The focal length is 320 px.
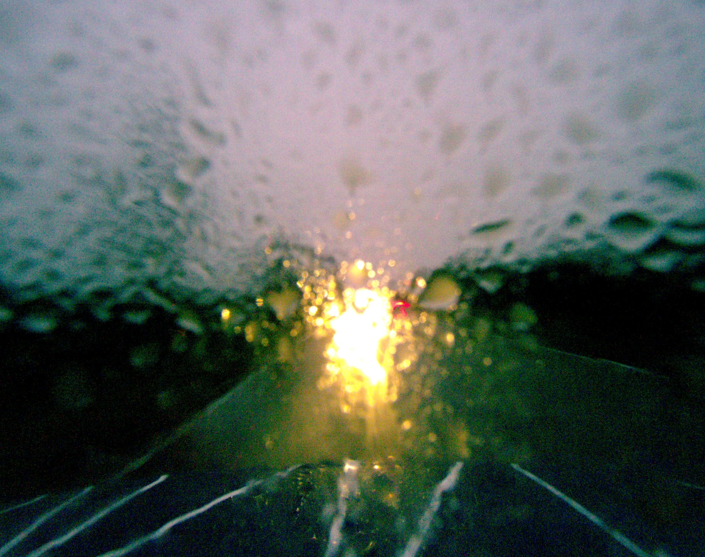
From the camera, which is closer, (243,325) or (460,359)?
(460,359)

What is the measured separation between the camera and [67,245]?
27.6ft

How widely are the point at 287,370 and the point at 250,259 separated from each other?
20.2m

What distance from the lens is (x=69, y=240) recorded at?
842cm

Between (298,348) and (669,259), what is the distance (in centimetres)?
1324

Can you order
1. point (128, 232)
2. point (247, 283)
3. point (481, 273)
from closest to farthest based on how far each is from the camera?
point (128, 232), point (247, 283), point (481, 273)

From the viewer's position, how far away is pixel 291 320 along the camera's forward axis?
2649 cm

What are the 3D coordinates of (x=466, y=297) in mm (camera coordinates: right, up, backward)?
(10596, -1881, -29263)

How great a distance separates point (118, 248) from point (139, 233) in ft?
2.99

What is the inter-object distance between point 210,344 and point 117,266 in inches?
203

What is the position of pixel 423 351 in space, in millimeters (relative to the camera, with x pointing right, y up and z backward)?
(2301, -2377, -10051)

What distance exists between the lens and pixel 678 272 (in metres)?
10.1

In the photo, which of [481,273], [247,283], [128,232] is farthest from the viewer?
[481,273]

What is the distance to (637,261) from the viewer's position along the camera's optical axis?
12222 mm

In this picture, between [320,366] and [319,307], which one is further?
[319,307]

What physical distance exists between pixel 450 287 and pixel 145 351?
104ft

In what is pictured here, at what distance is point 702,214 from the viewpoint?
34.6ft

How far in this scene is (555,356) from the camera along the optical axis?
8.46 m

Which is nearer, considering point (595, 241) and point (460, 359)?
point (460, 359)

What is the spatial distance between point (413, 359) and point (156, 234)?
8439 mm

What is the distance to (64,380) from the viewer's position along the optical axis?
6421 millimetres

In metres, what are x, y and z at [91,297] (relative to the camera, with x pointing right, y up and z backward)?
(-6.43, -0.49, -7.81)

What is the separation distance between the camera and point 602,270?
45.1 ft
